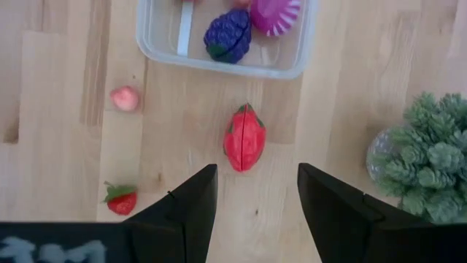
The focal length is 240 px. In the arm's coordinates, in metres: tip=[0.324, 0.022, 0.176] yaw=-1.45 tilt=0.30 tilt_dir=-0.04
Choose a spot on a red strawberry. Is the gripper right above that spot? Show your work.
Red strawberry: at (245, 132)
Going straight down, the gripper lands at: (238, 142)
Offset right in the image ≈ 0.007 m
Offset up in the image ≈ 0.010 m
Image right, in the arm's axes = (cos(yaw), sin(yaw)) = (cos(-1.45), sin(-1.45)) = (0.121, -0.993)
Image up, in the arm's axes = (-sin(yaw), cos(yaw)) = (0.993, 0.121)
Move = offset right × image right + offset up × image up = 0.007 × (0.121, -0.993) + 0.010 × (0.993, 0.121) = (0.011, -0.006) m
Target = tip + move = (0.324, 0.022) + (0.011, -0.006) = (0.335, 0.016) m
Distance to move = √(0.011² + (-0.006)²) = 0.013 m
Lined up (within 0.02 m)? 0.013 < 0.02, so yes
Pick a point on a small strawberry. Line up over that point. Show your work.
Small strawberry: at (120, 198)
Going straight down, the gripper lands at: (238, 142)
Offset right in the image ≈ -0.132 m
Offset up in the image ≈ -0.064 m
Image right, in the arm's axes = (cos(yaw), sin(yaw)) = (cos(-1.45), sin(-1.45)) = (0.121, -0.993)
Image up, in the arm's axes = (-sin(yaw), cos(yaw)) = (0.993, 0.121)
Move = offset right × image right + offset up × image up = -0.132 × (0.121, -0.993) + (-0.064) × (0.993, 0.121) = (-0.080, 0.123) m
Target = tip + move = (0.324, 0.022) + (-0.080, 0.123) = (0.244, 0.145) m
Distance to move = √((-0.080)² + 0.123²) = 0.147 m
Lined up already (within 0.02 m)? 0.147 ≥ 0.02, so no
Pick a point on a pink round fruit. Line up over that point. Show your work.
Pink round fruit: at (273, 13)
Going straight down, the gripper lands at: (238, 142)
Offset right in the image ≈ 0.034 m
Offset up in the image ≈ 0.132 m
Image right, in the arm's axes = (cos(yaw), sin(yaw)) = (cos(-1.45), sin(-1.45)) = (0.121, -0.993)
Image up, in the arm's axes = (-sin(yaw), cos(yaw)) = (0.993, 0.121)
Move = offset right × image right + offset up × image up = 0.034 × (0.121, -0.993) + 0.132 × (0.993, 0.121) = (0.135, -0.018) m
Target = tip + move = (0.324, 0.022) + (0.135, -0.018) = (0.459, 0.004) m
Distance to move = √(0.135² + (-0.018)²) = 0.136 m
Lined up already (within 0.02 m)? 0.136 ≥ 0.02, so no
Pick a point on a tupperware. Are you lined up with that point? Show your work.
Tupperware: at (174, 20)
Going straight down, the gripper lands at: (238, 142)
Offset right in the image ≈ -0.074 m
Offset up in the image ≈ 0.139 m
Image right, in the arm's axes = (cos(yaw), sin(yaw)) = (cos(-1.45), sin(-1.45)) = (0.121, -0.993)
Image up, in the arm's axes = (-sin(yaw), cos(yaw)) = (0.993, 0.121)
Move = offset right × image right + offset up × image up = -0.074 × (0.121, -0.993) + 0.139 × (0.993, 0.121) = (0.129, 0.090) m
Target = tip + move = (0.324, 0.022) + (0.129, 0.090) = (0.453, 0.112) m
Distance to move = √(0.129² + 0.090²) = 0.157 m
Lined up (within 0.02 m)? 0.157 ≥ 0.02, so no
